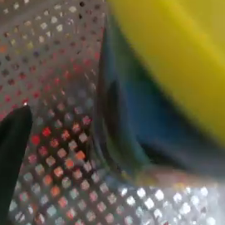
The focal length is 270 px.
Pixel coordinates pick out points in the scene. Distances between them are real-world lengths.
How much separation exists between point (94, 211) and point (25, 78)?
0.418 ft

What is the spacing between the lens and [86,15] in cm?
26.4

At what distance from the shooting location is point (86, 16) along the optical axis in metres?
0.263

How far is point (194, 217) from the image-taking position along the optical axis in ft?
0.748

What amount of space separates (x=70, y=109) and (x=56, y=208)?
0.275ft

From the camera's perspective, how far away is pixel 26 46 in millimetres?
246

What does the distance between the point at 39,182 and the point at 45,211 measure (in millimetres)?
24

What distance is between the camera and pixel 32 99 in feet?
0.780

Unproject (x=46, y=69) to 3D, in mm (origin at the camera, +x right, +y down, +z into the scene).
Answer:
(-58, -38, 246)

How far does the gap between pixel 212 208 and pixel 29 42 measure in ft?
0.714

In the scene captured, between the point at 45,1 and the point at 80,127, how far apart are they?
116mm

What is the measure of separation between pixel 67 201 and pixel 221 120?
0.201m

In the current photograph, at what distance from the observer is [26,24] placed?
246mm

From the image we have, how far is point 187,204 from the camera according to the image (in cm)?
23.1

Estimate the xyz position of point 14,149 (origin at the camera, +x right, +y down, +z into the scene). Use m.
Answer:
(-0.037, 0.014, 0.103)

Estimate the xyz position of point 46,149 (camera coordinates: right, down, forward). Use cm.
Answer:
(-5.5, 3.1, 23.0)

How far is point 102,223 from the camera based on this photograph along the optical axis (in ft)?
0.714

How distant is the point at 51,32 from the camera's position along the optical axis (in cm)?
25.4
